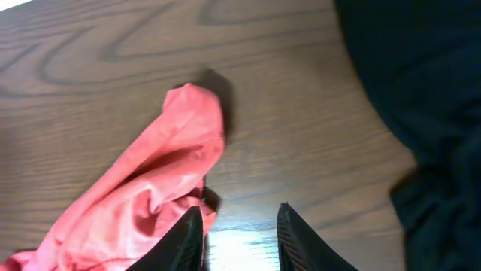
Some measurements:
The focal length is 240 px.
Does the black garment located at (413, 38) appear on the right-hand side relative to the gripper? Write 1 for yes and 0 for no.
1
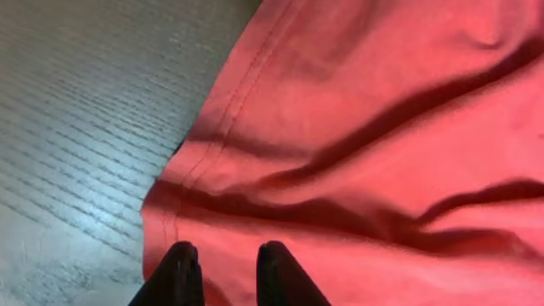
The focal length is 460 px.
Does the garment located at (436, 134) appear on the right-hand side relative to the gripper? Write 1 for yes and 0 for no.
1
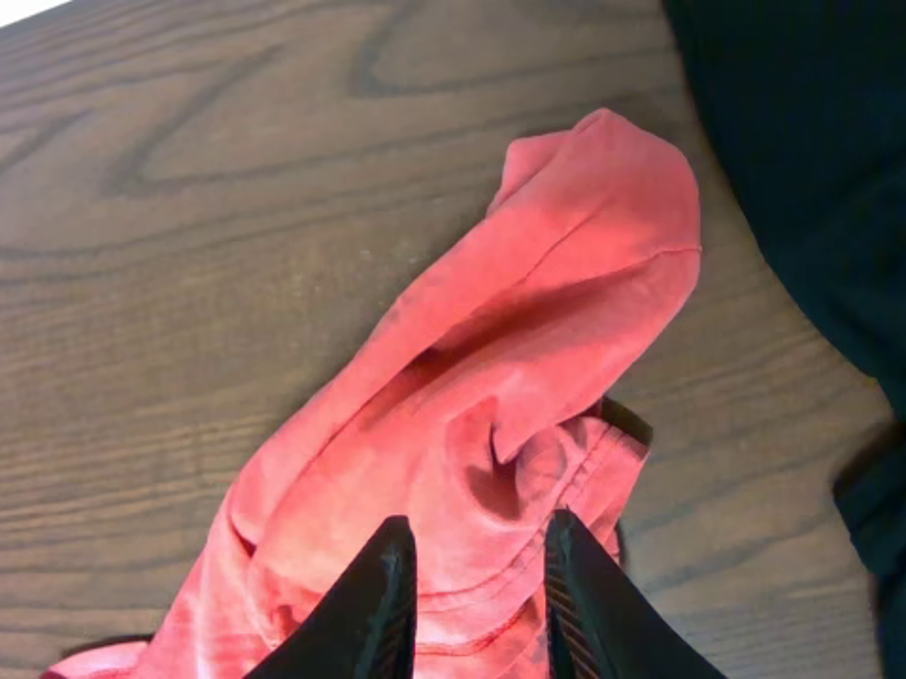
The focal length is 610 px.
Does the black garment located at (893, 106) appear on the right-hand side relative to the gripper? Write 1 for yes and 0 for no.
1
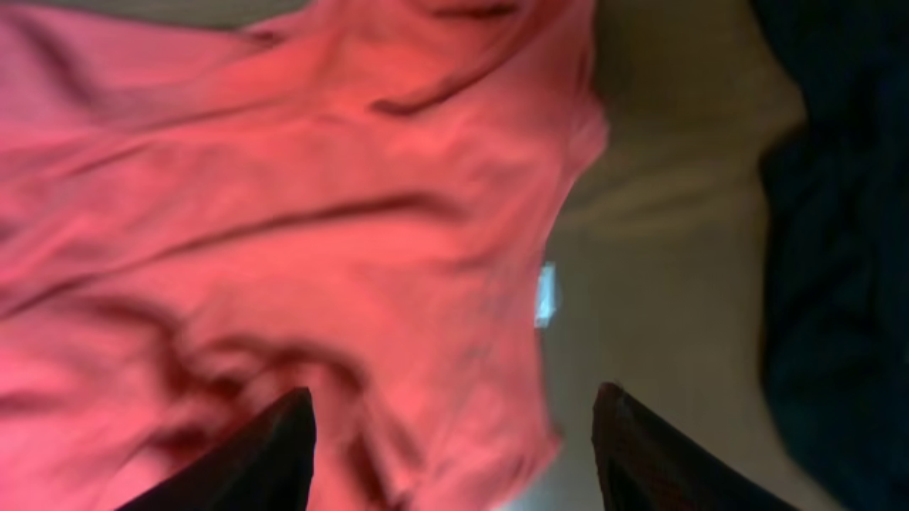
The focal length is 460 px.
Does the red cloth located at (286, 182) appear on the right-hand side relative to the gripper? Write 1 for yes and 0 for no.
0
